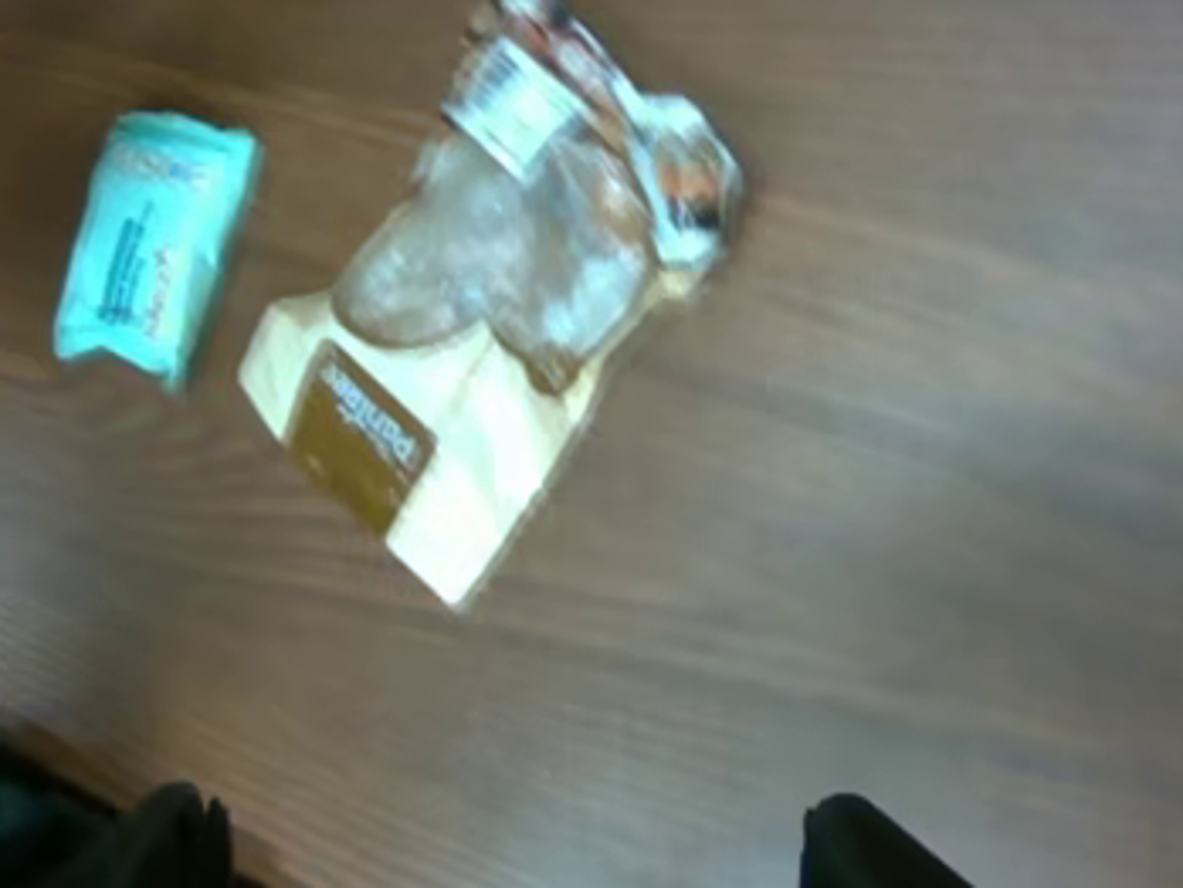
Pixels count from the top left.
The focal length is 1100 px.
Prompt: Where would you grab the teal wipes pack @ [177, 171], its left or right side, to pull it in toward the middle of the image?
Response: Right.

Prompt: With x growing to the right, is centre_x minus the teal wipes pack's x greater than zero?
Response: Yes.

